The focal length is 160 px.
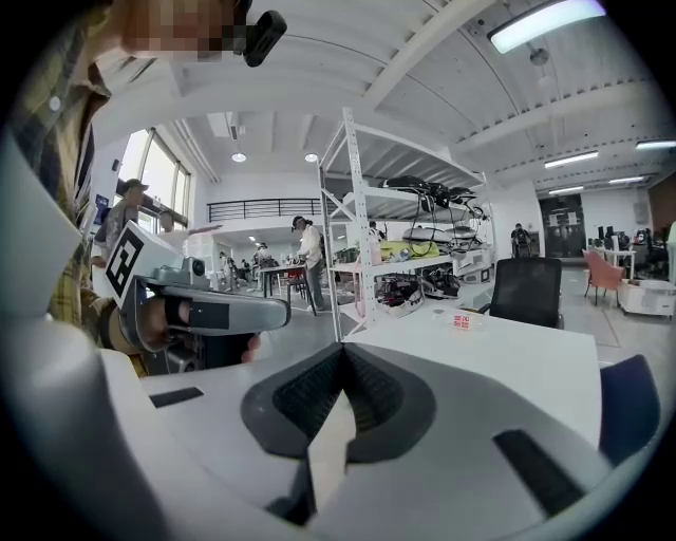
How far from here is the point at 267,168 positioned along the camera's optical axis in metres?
5.86

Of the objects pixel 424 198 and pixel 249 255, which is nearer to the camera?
pixel 424 198

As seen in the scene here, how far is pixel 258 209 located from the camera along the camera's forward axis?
238.32 inches

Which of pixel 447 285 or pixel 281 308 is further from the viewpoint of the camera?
pixel 447 285

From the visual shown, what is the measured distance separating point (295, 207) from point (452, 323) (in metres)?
7.05

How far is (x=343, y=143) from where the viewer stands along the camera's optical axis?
91.9 centimetres

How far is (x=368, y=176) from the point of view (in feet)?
4.90

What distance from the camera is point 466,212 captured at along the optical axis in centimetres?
125.9

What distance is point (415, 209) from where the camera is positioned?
4.246ft

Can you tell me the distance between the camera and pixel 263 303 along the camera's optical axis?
4.63 inches

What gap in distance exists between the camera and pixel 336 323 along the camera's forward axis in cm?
134.5

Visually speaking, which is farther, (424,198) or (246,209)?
(246,209)

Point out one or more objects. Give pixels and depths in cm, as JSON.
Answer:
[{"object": "bottle", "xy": [463, 318], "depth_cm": 54.0}]

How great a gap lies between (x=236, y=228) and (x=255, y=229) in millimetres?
810

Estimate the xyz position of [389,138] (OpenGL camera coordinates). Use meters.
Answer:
(0.304, 0.839, -0.877)

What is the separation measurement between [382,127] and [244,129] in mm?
4771

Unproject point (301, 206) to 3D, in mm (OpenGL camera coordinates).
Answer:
(-1829, 2563, -6629)

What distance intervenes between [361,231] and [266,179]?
723.9cm
